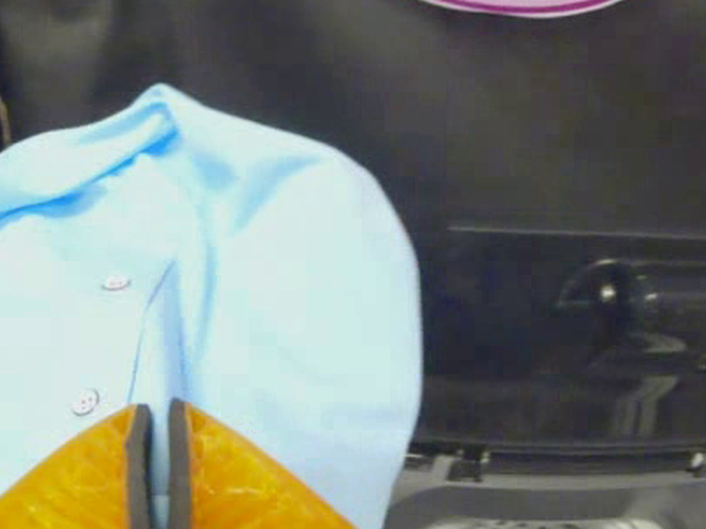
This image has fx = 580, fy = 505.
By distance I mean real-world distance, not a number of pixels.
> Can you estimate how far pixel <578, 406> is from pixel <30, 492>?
Approximately 446 mm
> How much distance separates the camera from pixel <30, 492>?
Approximately 91 mm
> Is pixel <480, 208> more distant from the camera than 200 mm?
Yes
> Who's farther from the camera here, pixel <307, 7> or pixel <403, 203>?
Pixel <403, 203>
